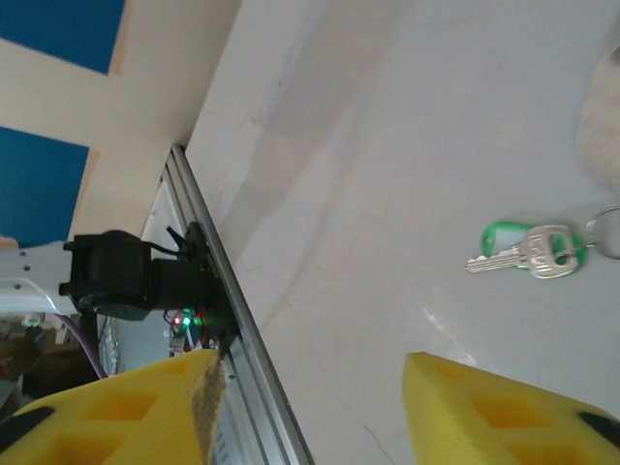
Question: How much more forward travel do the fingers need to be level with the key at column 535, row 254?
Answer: 0.091 m

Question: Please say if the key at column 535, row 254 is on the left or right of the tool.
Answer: Right

